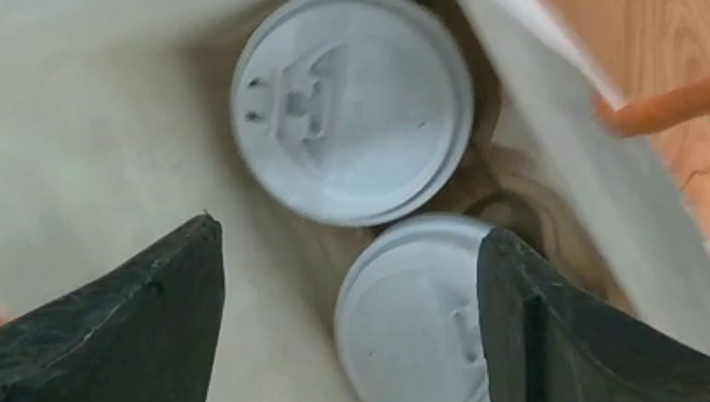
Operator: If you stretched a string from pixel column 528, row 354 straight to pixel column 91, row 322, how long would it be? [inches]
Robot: 2.2 in
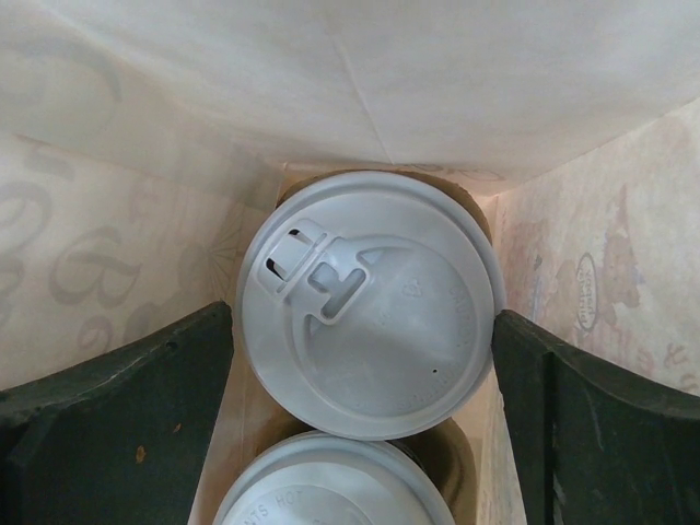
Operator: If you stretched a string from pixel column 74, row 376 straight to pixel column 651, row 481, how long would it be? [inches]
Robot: 3.9 in
